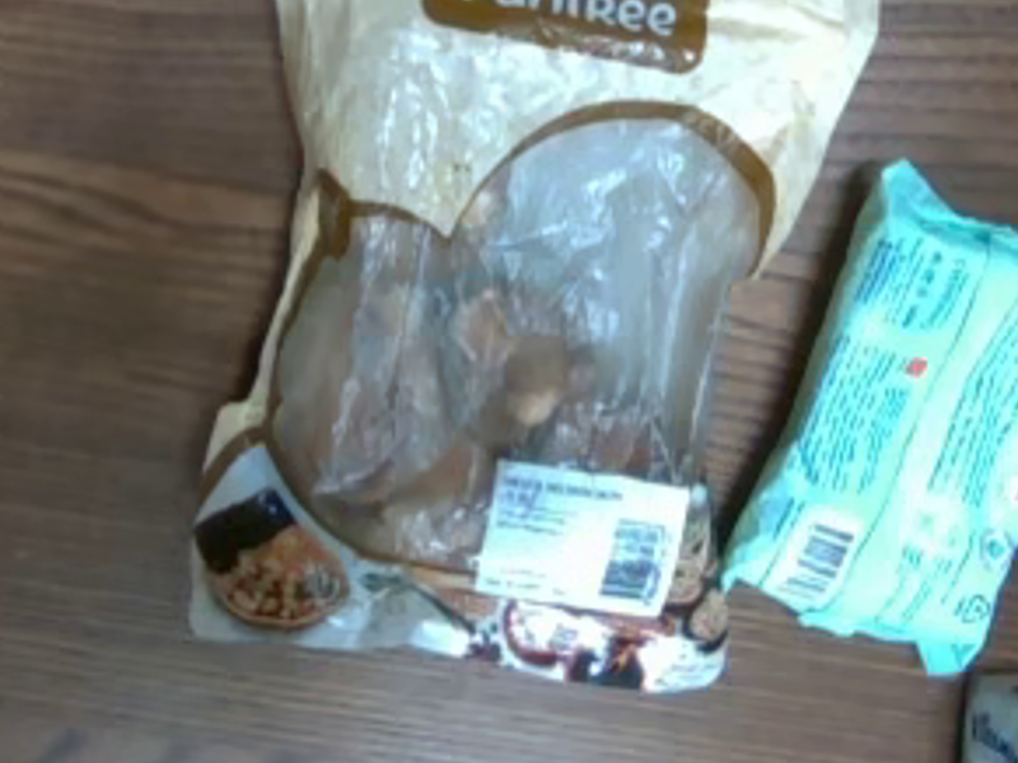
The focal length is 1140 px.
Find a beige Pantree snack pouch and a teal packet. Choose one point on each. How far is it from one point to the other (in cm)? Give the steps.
Beige Pantree snack pouch: at (578, 8), depth ≈ 28.0 cm
Teal packet: at (977, 313), depth ≈ 29.2 cm
Gap across the image ≈ 12.9 cm
Depth gap = 29.2 - 28.0 = 1.2 cm
Distance = √(gap across the image² + depth gap²) = √(12.9² + 1.2²) = 13.0 cm
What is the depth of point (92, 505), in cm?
32.1
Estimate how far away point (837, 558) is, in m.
0.303
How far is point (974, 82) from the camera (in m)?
0.314
